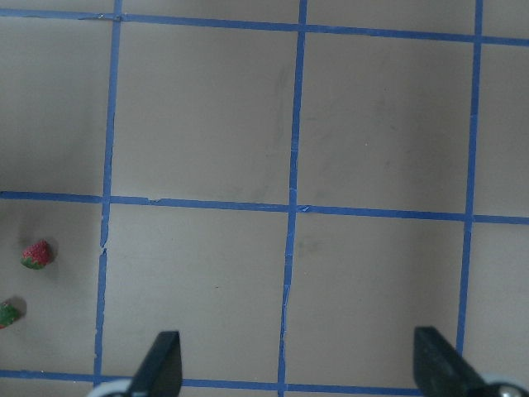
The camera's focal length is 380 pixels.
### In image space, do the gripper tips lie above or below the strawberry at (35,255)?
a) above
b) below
b

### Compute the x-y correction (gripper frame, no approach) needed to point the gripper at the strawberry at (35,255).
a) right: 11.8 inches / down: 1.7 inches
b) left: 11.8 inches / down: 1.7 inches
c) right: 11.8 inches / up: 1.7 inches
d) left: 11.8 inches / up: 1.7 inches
b

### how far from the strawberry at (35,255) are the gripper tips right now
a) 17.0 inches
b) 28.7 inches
a

